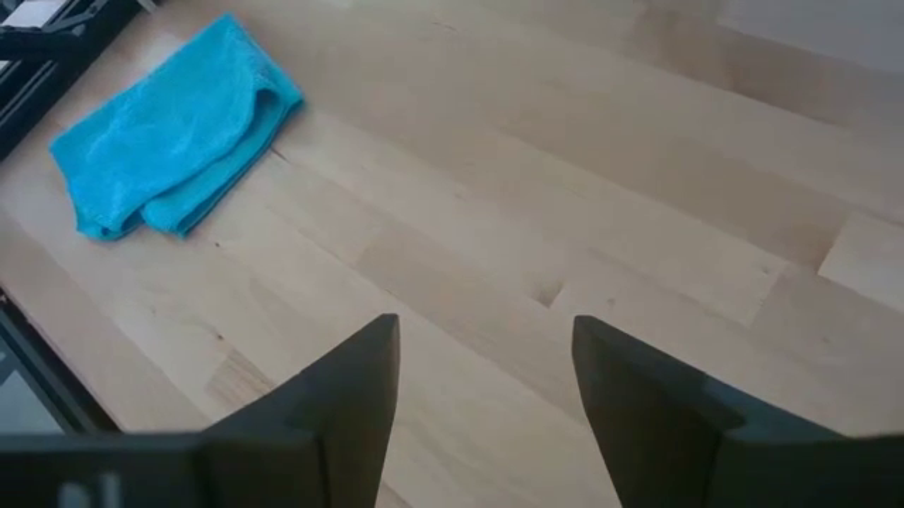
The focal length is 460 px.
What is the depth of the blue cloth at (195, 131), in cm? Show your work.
Real size ≈ 22.7 cm
Edge pixels: (77, 218), (279, 70)
Apparent size = √((279 − 77)² + (218 − 70)²) = 250 px
Depth = focal length × real size / apparent size = 460 × 22.7 / 250 = 41.8 cm
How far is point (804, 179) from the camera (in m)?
0.270
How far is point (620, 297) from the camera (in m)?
0.275
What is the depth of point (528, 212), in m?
0.308
